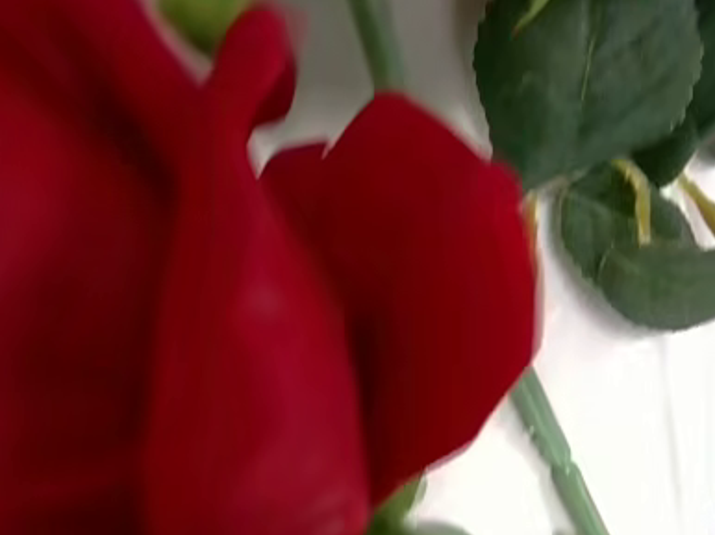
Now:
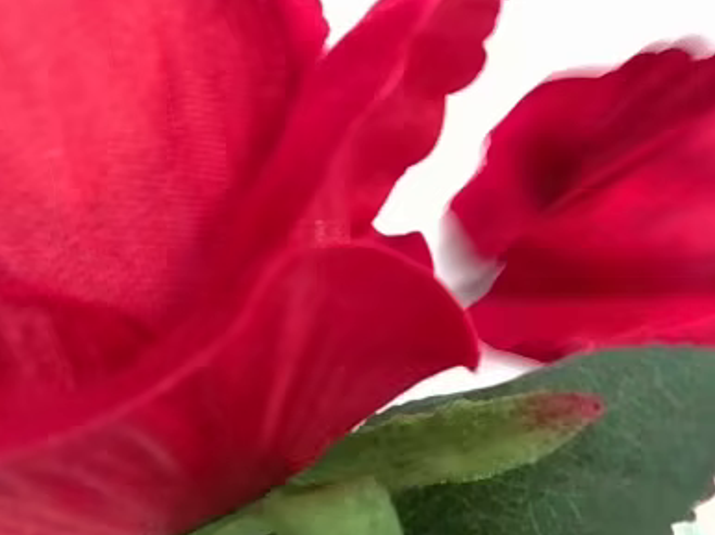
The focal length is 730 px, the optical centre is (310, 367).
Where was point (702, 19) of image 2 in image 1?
out of view
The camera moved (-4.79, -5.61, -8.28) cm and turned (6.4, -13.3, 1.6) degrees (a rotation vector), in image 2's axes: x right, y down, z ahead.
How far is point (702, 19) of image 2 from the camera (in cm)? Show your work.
In image 1: out of view, so can't triangulate
Estimated depth ≈ 19.1 cm
